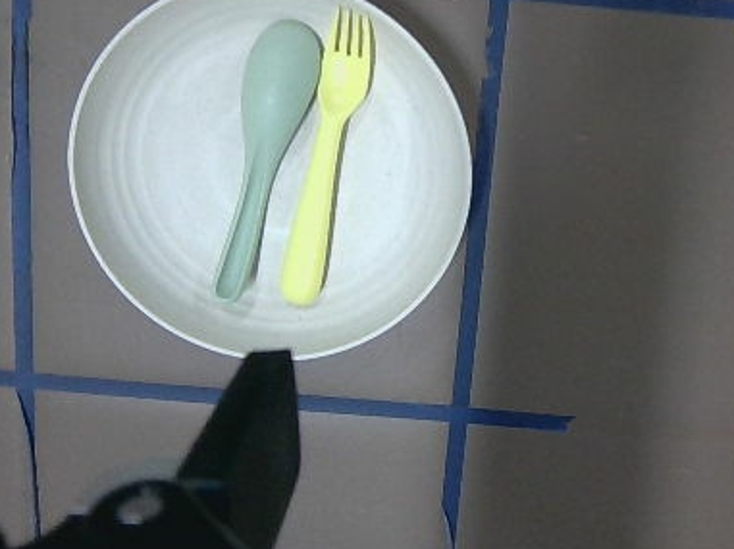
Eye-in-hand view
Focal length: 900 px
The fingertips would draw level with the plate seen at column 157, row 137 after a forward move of 30.8 cm.
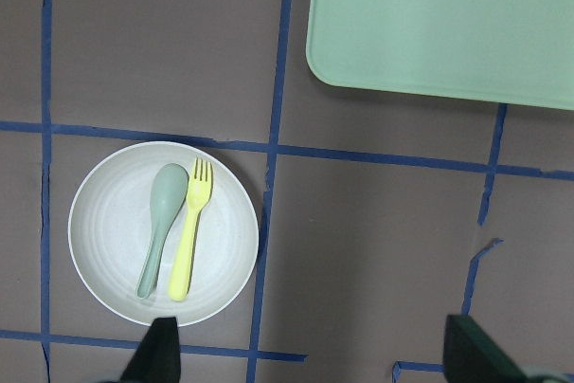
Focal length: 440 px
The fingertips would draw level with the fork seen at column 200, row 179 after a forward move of 31.3 cm.
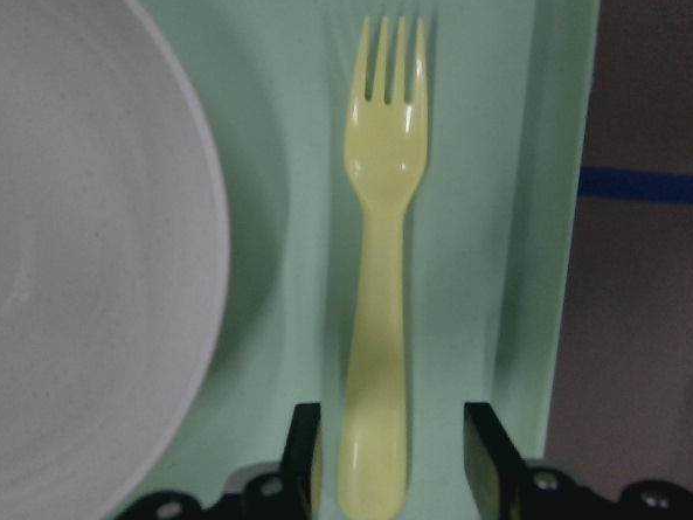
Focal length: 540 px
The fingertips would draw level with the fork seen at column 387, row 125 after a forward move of 1.8 cm.
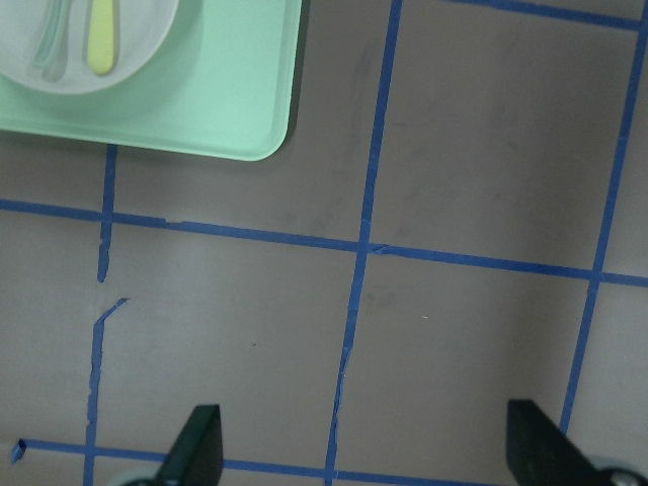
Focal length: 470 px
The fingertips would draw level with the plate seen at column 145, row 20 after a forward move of 27.8 cm.
